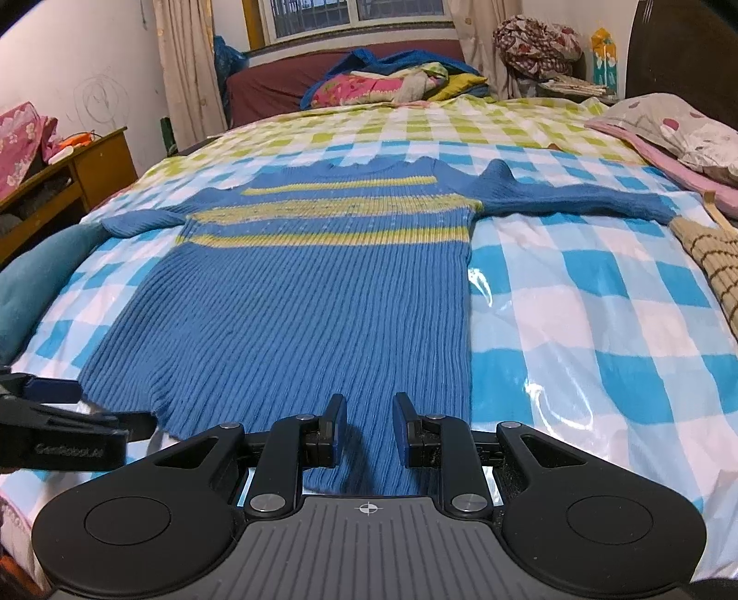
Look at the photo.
- Need to know the nearer one: the spot at [428, 461] or the spot at [314, 218].
- the spot at [428, 461]
- Length of the straight line joining the spot at [439, 163] and the spot at [314, 218] (cm)?
- 21.4 cm
- Give the depth of the spot at [439, 163] relative to the camera. Report lengths in cm.
- 44.5 cm
- Give the depth of the spot at [613, 172] relative to the camera. Report lengths in cm.
- 48.1 cm
- Am I right that the spot at [90, 335] is closer to the camera than the spot at [219, 498], or not? Return a boolean.
- false
- Where along the depth axis is the spot at [291, 201], counting from the camera (cm)?
- 41.4 cm
- Using depth, how far is the spot at [90, 335] from the spot at [428, 461] (cm)?
- 35.5 cm
